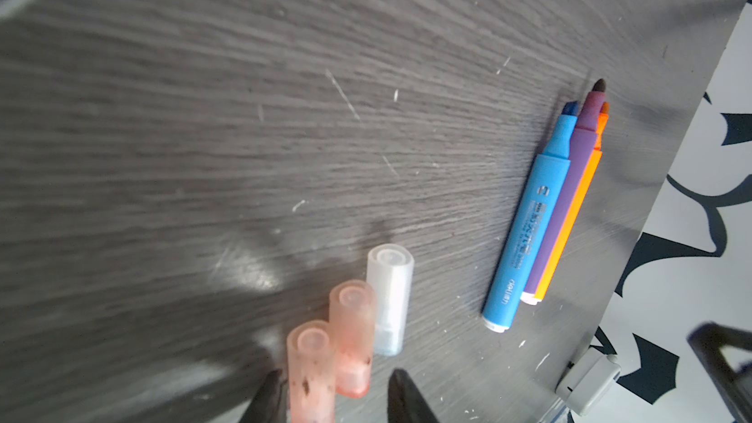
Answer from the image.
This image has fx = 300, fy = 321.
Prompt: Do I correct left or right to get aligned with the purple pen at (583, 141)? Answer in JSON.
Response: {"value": "right"}

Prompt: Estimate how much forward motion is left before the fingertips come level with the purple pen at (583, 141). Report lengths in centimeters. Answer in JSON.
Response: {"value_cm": 10.3}

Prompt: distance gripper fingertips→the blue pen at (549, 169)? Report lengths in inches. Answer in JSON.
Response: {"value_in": 5.7}

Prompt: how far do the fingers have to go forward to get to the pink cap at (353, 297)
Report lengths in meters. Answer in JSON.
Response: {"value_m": 0.015}

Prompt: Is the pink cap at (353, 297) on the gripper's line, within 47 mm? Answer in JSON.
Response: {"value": true}

